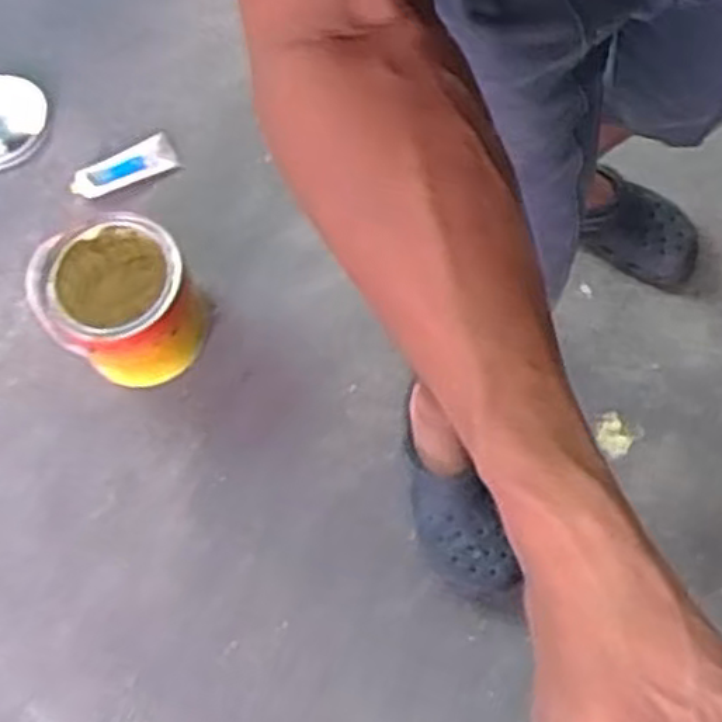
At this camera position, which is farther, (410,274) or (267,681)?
(267,681)

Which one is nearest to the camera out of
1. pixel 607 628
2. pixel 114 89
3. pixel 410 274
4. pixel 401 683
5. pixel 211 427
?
pixel 607 628

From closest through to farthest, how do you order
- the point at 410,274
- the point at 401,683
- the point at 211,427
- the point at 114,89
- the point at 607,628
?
the point at 607,628, the point at 410,274, the point at 401,683, the point at 211,427, the point at 114,89

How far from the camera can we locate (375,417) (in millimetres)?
1212

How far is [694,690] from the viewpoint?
0.32m

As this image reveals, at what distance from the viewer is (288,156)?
0.38 metres

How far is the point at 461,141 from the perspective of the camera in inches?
14.64

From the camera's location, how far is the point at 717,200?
127.2 cm

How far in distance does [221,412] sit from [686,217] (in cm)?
63.6

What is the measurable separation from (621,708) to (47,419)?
103.7cm

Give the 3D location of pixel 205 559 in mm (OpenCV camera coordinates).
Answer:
(-176, 224, 1173)

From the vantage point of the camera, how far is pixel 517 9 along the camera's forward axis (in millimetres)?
547

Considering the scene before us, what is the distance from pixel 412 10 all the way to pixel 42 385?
99.7 cm

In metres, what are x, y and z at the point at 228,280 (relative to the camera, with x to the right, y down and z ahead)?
(-0.171, -0.105, 1.294)

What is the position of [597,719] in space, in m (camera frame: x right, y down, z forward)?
(0.075, 0.112, 0.325)

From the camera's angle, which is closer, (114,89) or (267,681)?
(267,681)

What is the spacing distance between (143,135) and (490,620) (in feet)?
2.56

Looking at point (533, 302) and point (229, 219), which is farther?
point (229, 219)

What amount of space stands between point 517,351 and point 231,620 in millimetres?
866

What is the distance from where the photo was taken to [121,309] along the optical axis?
1292mm

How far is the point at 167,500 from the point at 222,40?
0.70m

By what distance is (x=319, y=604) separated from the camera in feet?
3.76

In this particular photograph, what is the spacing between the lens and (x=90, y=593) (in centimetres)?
116.8
